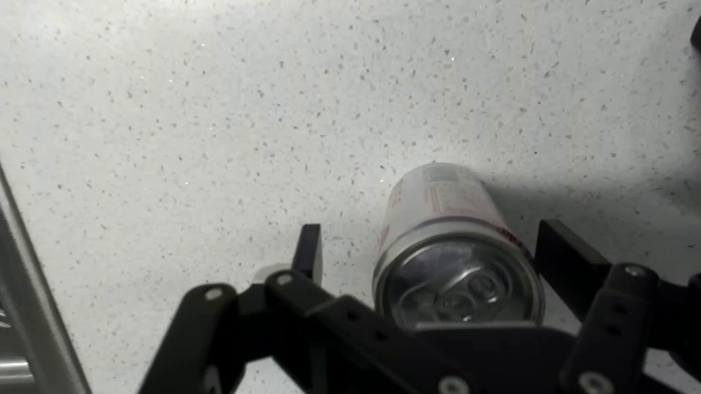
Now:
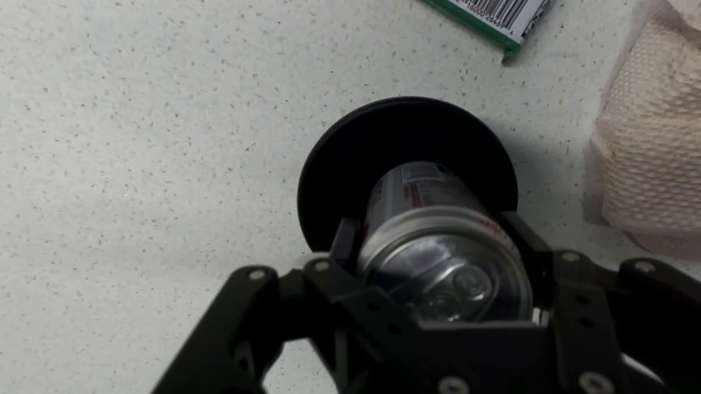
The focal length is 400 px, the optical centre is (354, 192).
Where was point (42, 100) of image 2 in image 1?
[278, 79]
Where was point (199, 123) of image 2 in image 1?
[478, 55]
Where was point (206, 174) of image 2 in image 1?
[489, 125]
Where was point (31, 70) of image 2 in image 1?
[265, 44]
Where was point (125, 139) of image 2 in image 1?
[380, 104]
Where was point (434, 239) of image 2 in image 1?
moved
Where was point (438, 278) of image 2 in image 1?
moved
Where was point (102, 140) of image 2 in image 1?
[351, 113]
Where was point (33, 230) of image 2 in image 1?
[268, 254]
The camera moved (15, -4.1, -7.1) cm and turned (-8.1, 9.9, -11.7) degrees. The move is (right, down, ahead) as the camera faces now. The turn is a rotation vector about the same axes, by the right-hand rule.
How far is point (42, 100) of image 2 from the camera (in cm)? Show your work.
Same point in image 1: (278, 79)
Lens distortion: small
With the camera's turn undone = (278, 79) rotated by (8.1, -9.9, 11.7) degrees = (231, -14)
Parallax in x = 231 - 42 = 189 px
Pixels from centre = 231 - 354 = -123 px
Depth = (focal length * move right - pixels from centre * move ahead) / parallax = (400 * 15 - (-123) * (-7.1)) / 189 = (6000 - 873.3) / 189 = 5126.7 / 189 = 27.1 cm
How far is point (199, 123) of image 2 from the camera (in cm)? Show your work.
Same point in image 1: (478, 55)
Lens distortion: small
With the camera's turn undone = (478, 55) rotated by (8.1, -9.9, 11.7) degrees = (441, 18)
Parallax in x = 441 - 199 = 242 px
Pixels from centre = 441 - 354 = 87 px
Depth = (focal length * move right - pixels from centre * move ahead) / parallax = (400 * 15 - 87 * (-7.1)) / 242 = (6000 - (-617.7)) / 242 = 6617.7 / 242 = 27.3 cm
